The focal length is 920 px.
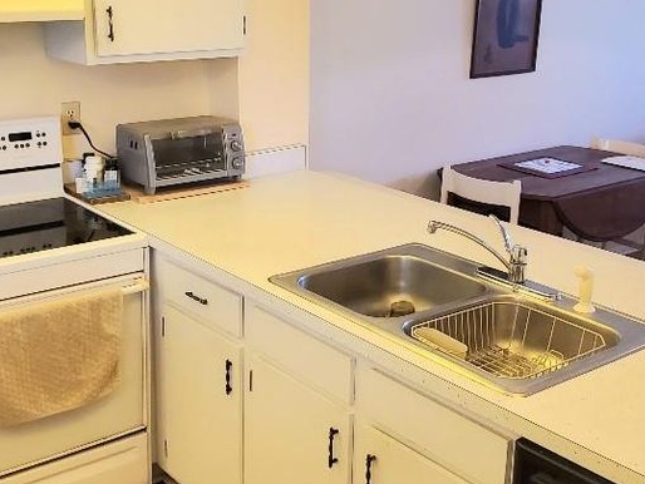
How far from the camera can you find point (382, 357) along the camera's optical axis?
6.41 feet

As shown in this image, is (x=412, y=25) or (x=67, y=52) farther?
(x=412, y=25)

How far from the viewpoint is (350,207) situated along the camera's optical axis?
301 cm

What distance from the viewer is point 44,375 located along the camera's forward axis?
255cm

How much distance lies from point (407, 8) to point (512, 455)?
9.07 feet

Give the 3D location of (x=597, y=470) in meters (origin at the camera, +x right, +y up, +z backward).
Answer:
(0.46, -0.39, -1.56)

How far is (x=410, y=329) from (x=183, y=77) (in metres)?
1.71

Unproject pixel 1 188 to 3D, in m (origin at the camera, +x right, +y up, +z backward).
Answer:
(-1.04, 0.17, -2.96)

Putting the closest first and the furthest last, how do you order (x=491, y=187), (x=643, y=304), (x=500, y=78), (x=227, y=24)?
(x=643, y=304)
(x=227, y=24)
(x=491, y=187)
(x=500, y=78)

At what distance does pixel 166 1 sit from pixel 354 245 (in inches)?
40.9

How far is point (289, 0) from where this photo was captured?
10.8 feet

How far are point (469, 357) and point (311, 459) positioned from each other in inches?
18.5

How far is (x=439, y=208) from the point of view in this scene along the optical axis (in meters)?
3.01

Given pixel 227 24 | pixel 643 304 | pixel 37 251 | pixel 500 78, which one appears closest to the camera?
pixel 643 304

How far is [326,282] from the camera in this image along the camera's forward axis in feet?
7.91

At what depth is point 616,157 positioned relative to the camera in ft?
15.2

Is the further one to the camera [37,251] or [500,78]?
[500,78]

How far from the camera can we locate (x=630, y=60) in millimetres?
5312

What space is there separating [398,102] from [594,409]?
2670mm

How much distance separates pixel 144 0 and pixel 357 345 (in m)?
1.47

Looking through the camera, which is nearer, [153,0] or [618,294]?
[618,294]

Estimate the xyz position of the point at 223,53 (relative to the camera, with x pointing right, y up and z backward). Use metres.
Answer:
(-0.34, 0.65, -3.11)

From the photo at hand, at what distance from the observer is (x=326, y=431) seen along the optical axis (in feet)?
7.20
